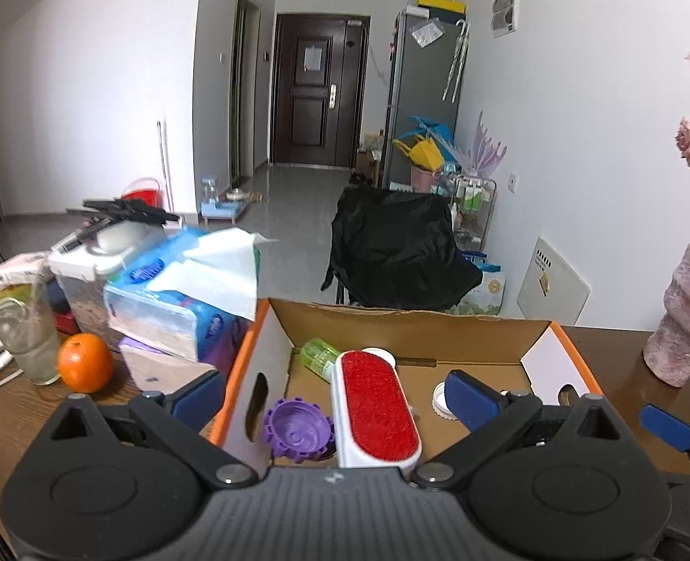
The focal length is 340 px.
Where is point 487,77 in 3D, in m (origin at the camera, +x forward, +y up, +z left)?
(1.851, 1.341, -0.949)

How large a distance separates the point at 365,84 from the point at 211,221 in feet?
9.162

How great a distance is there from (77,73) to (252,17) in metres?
2.023

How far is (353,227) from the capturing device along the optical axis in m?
1.367

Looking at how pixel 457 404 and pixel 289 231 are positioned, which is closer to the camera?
pixel 457 404

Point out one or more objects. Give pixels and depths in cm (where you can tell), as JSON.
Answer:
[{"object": "purple ridged cap", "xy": [298, 425], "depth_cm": 25.0}, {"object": "black-draped chair", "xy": [398, 252], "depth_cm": 142.5}, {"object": "green bottle", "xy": [321, 352], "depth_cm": 34.3}, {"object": "glass", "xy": [33, 341]}, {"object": "white cap", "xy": [438, 397]}, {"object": "open cardboard box", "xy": [411, 331], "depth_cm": 36.4}]

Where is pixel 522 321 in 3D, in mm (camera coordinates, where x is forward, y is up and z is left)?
(356, -46, -203)

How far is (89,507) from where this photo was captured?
0.037 m

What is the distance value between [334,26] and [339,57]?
44.2cm

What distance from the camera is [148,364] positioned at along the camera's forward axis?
0.903 feet

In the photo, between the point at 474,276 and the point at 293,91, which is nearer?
the point at 474,276

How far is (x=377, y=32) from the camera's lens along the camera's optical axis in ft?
11.638

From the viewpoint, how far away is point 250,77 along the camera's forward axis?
3231 millimetres

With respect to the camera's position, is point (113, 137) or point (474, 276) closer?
point (474, 276)

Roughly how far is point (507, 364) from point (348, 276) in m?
0.859

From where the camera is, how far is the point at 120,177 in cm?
233.0

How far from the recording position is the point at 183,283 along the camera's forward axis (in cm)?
26.5

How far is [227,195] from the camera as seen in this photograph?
9.314 feet
